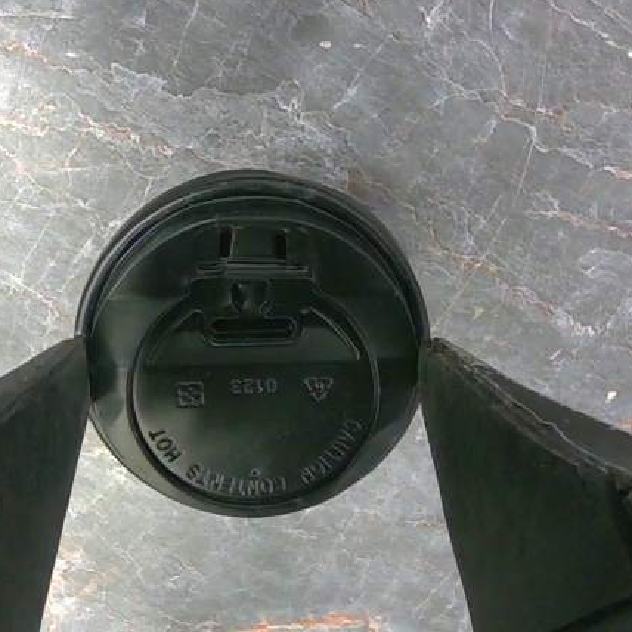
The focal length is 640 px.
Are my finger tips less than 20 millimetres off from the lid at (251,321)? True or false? true
